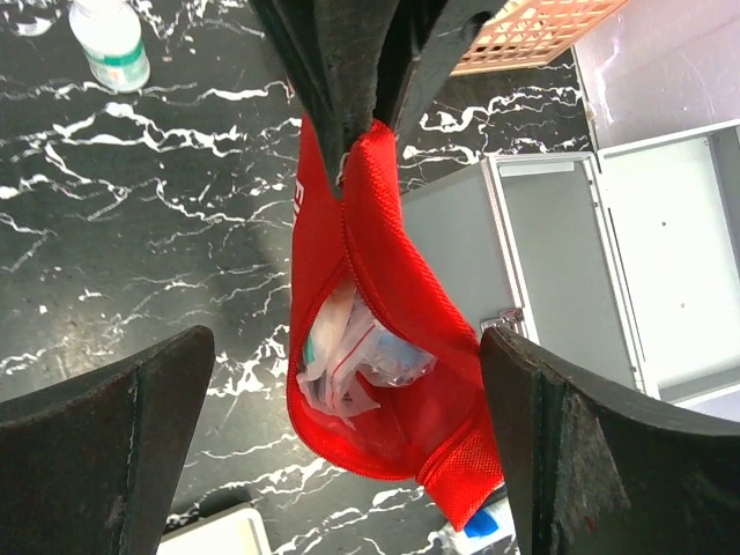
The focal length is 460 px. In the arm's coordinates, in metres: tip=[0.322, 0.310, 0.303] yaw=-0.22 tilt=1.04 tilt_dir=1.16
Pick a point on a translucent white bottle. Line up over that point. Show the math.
Translucent white bottle: pixel (106, 26)
Where the gripper would land: (329, 333)
Gap right in the picture ≈ -0.121 m
Gap up in the picture ≈ 0.216 m
Picture right, in the arm's axes = (cos(yaw), sin(yaw)) = (cos(-0.22), sin(-0.22)) = (0.976, -0.218)
Picture up, in the arm's axes = (-sin(yaw), cos(yaw)) = (0.218, 0.976)
Move = gap right × picture right + gap up × picture up = -0.121 × (0.976, -0.218) + 0.216 × (0.218, 0.976) = (-0.071, 0.237) m
Target = tip + move = (0.322, 0.310) + (-0.071, 0.237) = (0.251, 0.547) m
Length of the move = √((-0.071)² + 0.237²) = 0.247 m
Lined up before moving (within 0.02 m)? 0.247 ≥ 0.02, so no
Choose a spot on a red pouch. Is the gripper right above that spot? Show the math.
Red pouch: pixel (428, 434)
Where the gripper would land: (329, 333)
Gap right in the picture ≈ 0.056 m
Gap up in the picture ≈ -0.046 m
Picture right, in the arm's axes = (cos(yaw), sin(yaw)) = (cos(-0.22), sin(-0.22)) = (0.976, -0.218)
Picture up, in the arm's axes = (-sin(yaw), cos(yaw)) = (0.218, 0.976)
Move = gap right × picture right + gap up × picture up = 0.056 × (0.976, -0.218) + (-0.046) × (0.218, 0.976) = (0.045, -0.057) m
Target = tip + move = (0.322, 0.310) + (0.045, -0.057) = (0.367, 0.253) m
Length of the move = √(0.045² + (-0.057)²) = 0.073 m
Lined up (within 0.02 m)? 0.073 ≥ 0.02, so no
